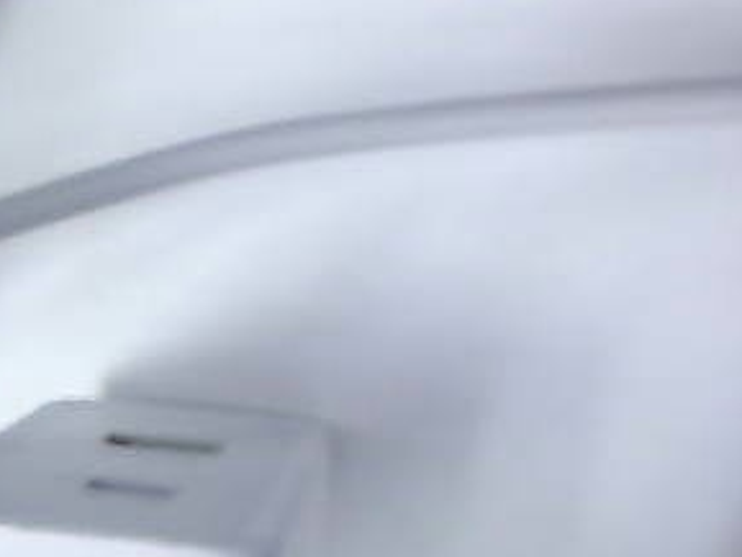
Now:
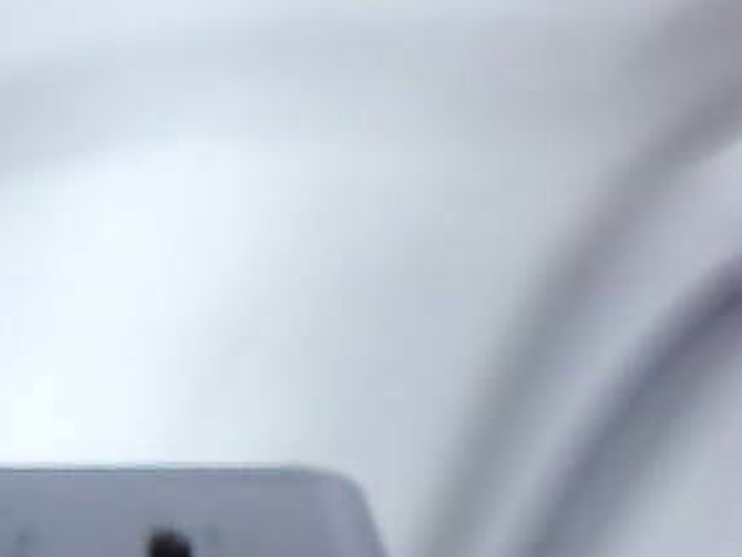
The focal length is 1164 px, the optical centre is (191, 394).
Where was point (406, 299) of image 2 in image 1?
[626, 475]
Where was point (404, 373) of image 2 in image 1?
out of view
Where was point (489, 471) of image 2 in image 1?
out of view
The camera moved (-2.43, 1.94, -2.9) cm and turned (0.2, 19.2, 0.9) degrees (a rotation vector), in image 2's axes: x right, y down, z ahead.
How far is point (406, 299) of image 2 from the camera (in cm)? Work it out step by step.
Same point in image 1: (626, 475)
Lens distortion: small
Corrected for the turn = (626, 475) rotated by (-0.2, -19.2, -0.9) degrees = (218, 470)
Parallax in x = 218 - 406 = -188 px
Pixels from centre = 218 - 191 = 27 px
Depth = (focal length * move right - pixels from centre * move ahead) / parallax = (1164 * (-2.43) - 27 * (-2.9)) / (-188) = (-2828.52 - (-78.3)) / (-188) = -2750.22 / (-188) = 14.6 cm
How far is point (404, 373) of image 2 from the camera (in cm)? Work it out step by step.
Same point in image 1: out of view, so can't triangulate
Estimated depth ≈ 14.8 cm
